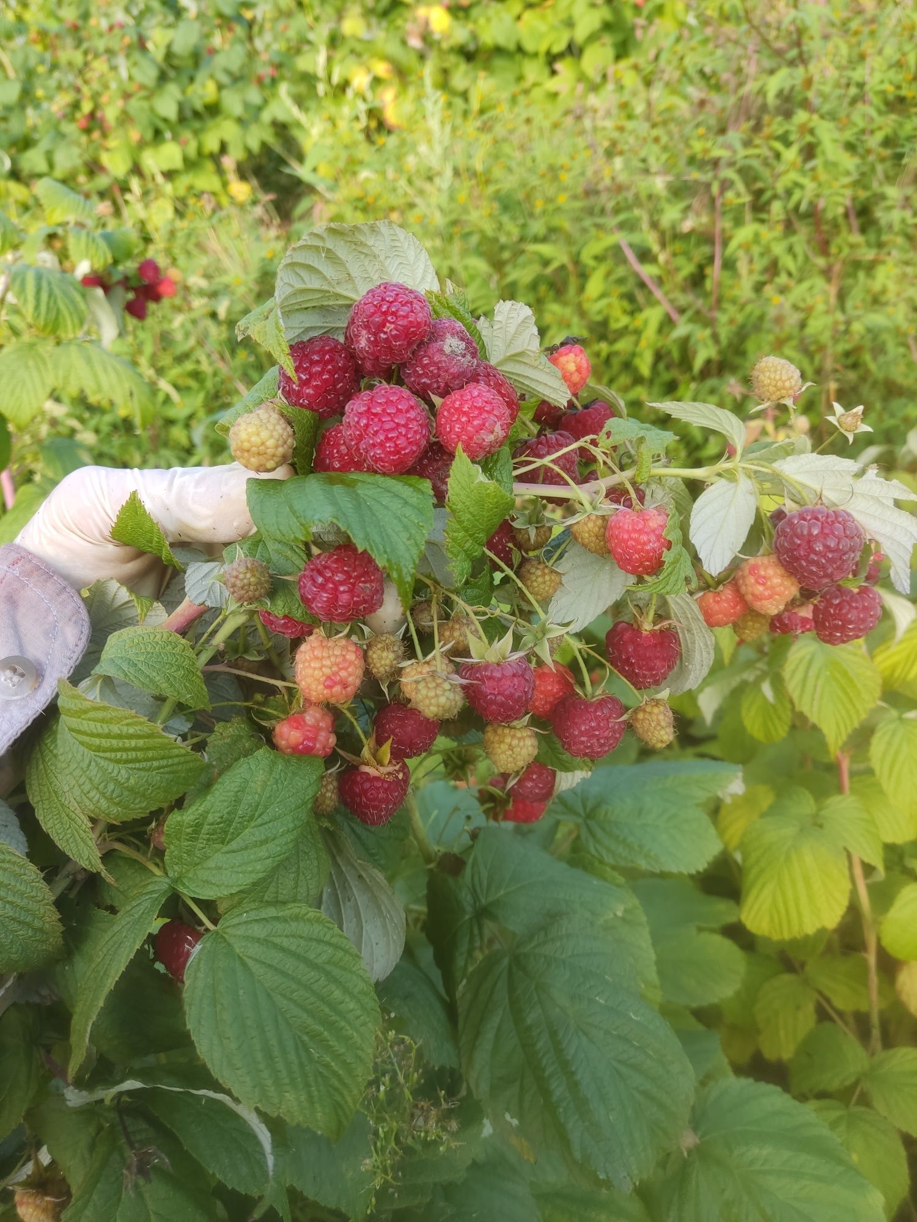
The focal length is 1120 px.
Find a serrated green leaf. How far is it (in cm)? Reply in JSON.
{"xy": [573, 1053], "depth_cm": 34.3}
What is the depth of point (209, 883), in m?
0.285
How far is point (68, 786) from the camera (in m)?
0.278
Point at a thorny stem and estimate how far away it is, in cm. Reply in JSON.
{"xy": [864, 918], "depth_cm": 52.3}
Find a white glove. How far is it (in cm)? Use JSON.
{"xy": [165, 503], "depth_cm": 31.3}
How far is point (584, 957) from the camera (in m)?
0.362
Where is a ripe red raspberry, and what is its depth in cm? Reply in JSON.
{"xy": [818, 545], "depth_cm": 26.6}
